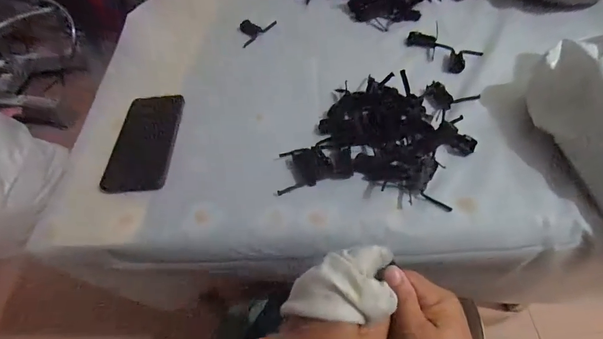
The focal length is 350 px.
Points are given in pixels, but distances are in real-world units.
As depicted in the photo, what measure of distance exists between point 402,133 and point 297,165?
0.461ft

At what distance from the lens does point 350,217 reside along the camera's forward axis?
39.3 centimetres

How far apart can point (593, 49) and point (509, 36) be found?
20.7 centimetres

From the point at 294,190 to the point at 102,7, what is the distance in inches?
53.72

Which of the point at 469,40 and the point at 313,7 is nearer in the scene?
the point at 469,40

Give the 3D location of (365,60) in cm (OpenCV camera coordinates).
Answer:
(10.1, -17.1, 55.0)

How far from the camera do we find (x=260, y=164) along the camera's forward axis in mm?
441

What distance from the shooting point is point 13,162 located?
832mm

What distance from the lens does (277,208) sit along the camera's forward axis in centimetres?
40.5

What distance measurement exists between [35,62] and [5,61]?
9.0cm

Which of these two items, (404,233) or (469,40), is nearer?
(404,233)

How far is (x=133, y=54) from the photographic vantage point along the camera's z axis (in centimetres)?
58.0

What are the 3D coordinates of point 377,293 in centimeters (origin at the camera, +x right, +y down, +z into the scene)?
(5.4, 8.8, 24.9)

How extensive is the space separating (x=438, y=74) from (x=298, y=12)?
0.914 ft

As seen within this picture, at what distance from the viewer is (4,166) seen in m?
0.82

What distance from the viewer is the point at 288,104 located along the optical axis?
51.4cm

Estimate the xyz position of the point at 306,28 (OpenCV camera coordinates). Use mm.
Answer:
(9, -247, 611)

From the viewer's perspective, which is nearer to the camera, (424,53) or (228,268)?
(228,268)

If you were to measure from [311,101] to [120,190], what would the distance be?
0.911ft

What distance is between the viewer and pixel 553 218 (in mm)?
373

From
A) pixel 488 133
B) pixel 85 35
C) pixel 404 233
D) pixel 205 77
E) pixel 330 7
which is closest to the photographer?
pixel 404 233

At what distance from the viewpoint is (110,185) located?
0.42 m

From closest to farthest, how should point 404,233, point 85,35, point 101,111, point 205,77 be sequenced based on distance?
1. point 404,233
2. point 101,111
3. point 205,77
4. point 85,35
